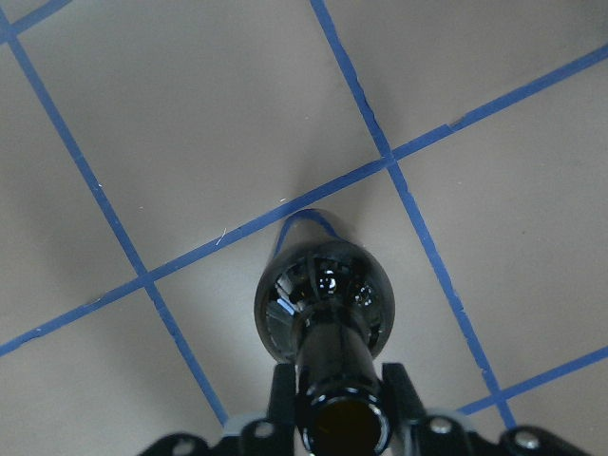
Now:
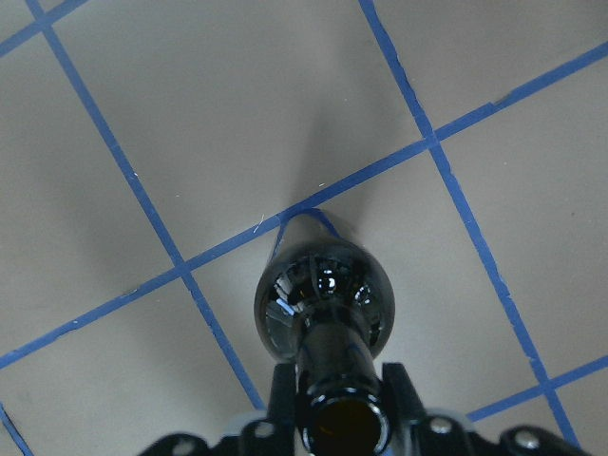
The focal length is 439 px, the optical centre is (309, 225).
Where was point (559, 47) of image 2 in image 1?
[511, 72]
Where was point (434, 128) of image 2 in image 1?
[392, 148]
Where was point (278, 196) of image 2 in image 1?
[241, 209]
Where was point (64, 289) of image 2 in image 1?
[27, 297]
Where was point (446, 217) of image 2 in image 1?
[403, 233]
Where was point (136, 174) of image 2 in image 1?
[100, 185]
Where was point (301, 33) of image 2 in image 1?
[264, 52]
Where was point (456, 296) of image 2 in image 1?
[412, 310]
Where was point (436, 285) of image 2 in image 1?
hidden
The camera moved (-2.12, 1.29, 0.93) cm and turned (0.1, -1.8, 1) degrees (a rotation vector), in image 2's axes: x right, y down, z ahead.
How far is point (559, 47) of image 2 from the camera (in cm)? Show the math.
Same point in image 1: (511, 72)
Lens distortion: small
Without the rotation = (511, 72) rotated by (-0.1, 1.8, -1) degrees = (525, 67)
Parallax in x = 525 − 559 = -34 px
Pixels from centre = 525 − 309 = 216 px
Depth = (focal length × move right − pixels from centre × move ahead) ÷ parallax = (439 × (-2.12) − 216 × 0.93) ÷ (-34) = (-930.68 − 200.88) ÷ (-34) = -1131.56 ÷ (-34) = 33.3 cm
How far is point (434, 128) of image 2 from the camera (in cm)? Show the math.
Same point in image 1: (392, 148)
Lens distortion: small
Without the rotation = (392, 148) rotated by (-0.1, 1.8, -1) degrees = (405, 147)
Parallax in x = 405 − 434 = -29 px
Pixels from centre = 405 − 309 = 96 px
Depth = (focal length × move right − pixels from centre × move ahead) ÷ parallax = (439 × (-2.12) − 96 × 0.93) ÷ (-29) = (-930.68 − 89.28) ÷ (-29) = -1019.96 ÷ (-29) = 35.2 cm
